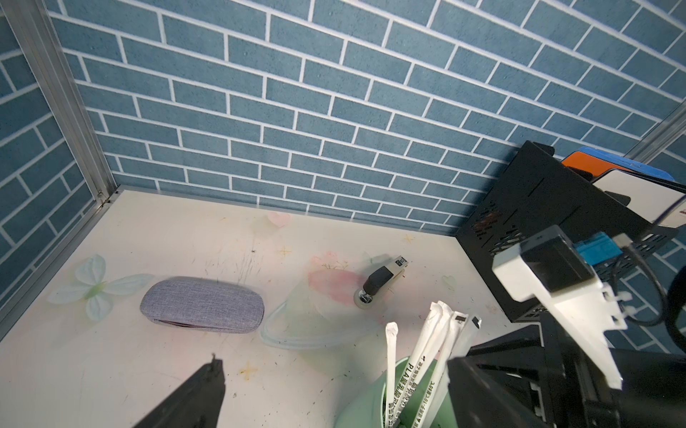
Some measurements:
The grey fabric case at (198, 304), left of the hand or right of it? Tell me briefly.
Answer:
Left, as far as I can tell.
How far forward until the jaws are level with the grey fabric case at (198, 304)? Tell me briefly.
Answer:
19.5 cm from the fingertips.
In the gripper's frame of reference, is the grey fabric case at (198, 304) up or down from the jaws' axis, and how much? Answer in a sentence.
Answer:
The gripper should go 15.2 cm down.
